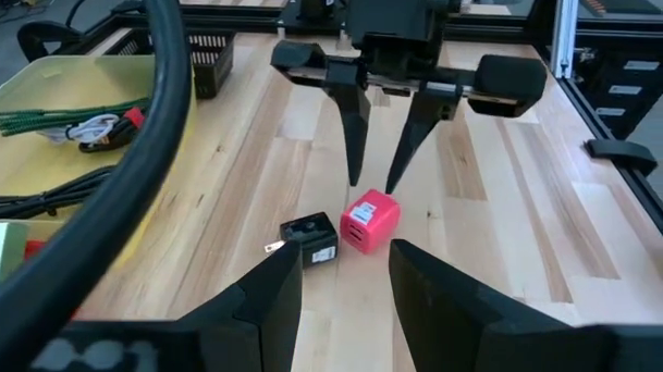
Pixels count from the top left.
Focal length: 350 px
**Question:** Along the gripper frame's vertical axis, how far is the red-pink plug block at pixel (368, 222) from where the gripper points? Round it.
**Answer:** 6 cm down

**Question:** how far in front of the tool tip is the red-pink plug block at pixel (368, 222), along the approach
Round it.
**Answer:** 16 cm

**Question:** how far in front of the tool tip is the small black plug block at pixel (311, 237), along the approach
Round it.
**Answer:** 14 cm

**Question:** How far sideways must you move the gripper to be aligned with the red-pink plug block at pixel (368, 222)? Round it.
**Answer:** 3 cm right

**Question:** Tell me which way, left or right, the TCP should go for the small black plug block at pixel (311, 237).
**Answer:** left

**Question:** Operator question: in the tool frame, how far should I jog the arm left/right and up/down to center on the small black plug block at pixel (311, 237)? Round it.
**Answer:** 1 cm left, 7 cm down

